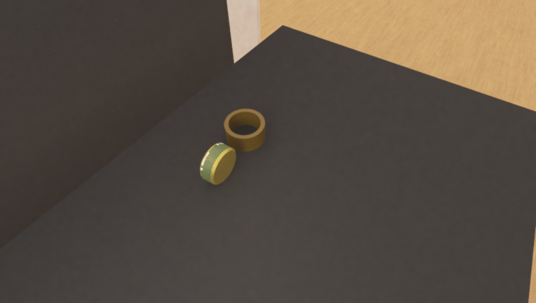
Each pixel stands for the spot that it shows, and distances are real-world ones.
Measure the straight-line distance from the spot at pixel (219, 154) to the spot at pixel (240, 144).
9.9 centimetres.
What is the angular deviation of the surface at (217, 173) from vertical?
1 deg.
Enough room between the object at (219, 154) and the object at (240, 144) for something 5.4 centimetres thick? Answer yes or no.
No.
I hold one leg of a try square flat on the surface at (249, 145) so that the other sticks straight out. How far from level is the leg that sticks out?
0 deg.
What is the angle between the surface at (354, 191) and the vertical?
90 deg.
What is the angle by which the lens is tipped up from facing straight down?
37 deg.
